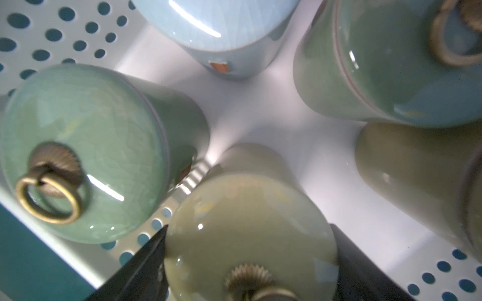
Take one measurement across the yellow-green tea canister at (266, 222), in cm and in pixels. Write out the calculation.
Actual size ≈ 6.8 cm
Edge pixels: (169, 222), (327, 222)
Apparent size = 327 - 169 = 158 px
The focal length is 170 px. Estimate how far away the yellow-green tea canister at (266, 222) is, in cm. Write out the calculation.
Depth = focal length * actual size / apparent size = 170 * 6.8 / 158 = 7.3 cm
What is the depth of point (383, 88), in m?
0.066
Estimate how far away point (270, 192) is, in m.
0.069
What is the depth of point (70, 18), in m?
0.099
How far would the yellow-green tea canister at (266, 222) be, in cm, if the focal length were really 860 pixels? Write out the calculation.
Depth = focal length * actual size / apparent size = 860 * 6.8 / 158 = 37.0 cm
